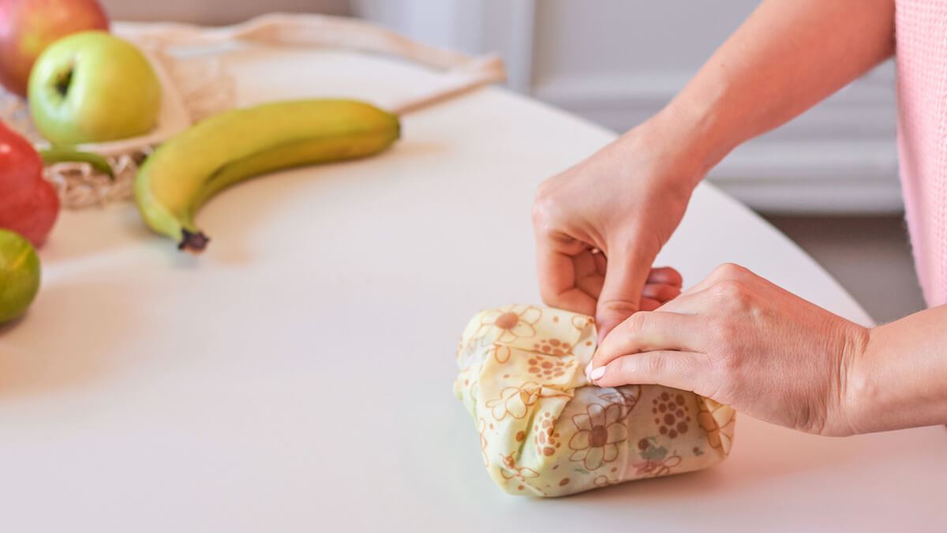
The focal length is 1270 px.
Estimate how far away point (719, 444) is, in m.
0.529
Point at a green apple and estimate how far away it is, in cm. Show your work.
Position in the image: (93, 90)
Edges: (28, 89), (160, 90)
Size in pixels = √((160 − 28)² + (90 − 89)²) = 132 px
Physical size ≈ 8.3 cm
Depth = focal length × physical size / size in pixels = 1270 × 8.3 / 132 = 79.9 cm
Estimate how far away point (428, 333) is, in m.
0.640
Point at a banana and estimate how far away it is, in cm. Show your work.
Position in the image: (250, 155)
Edges: (134, 197), (390, 113)
Size in pixels = √((390 − 134)² + (197 − 113)²) = 269 px
Physical size ≈ 17.2 cm
Depth = focal length × physical size / size in pixels = 1270 × 17.2 / 269 = 81.2 cm
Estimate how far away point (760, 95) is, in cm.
64.2
